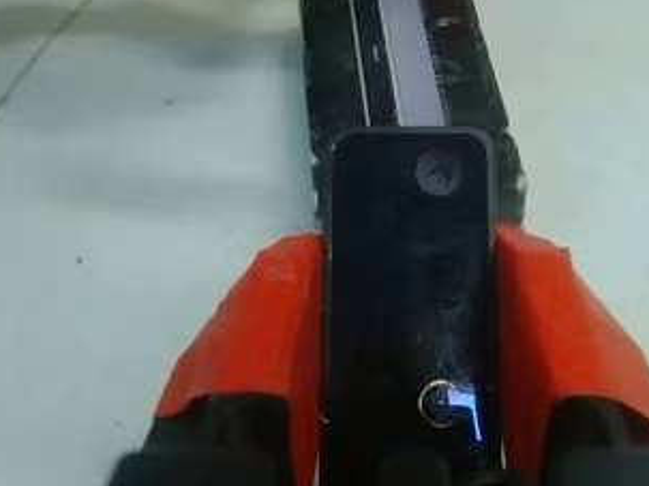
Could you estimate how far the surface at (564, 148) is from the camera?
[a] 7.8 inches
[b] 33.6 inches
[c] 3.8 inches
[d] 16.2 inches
a
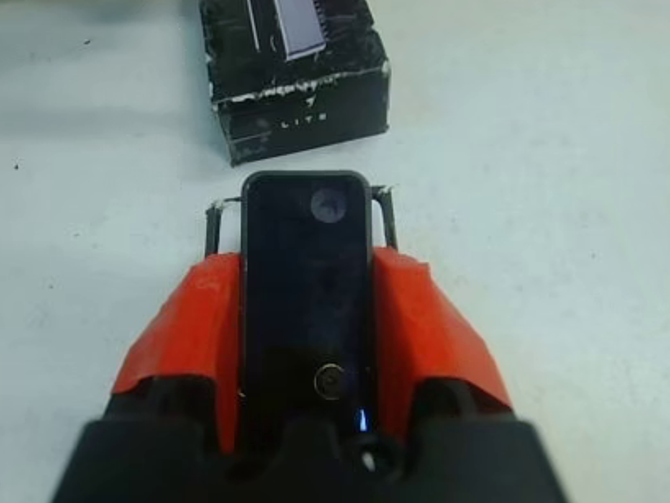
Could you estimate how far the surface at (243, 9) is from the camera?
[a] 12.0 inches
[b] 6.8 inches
b
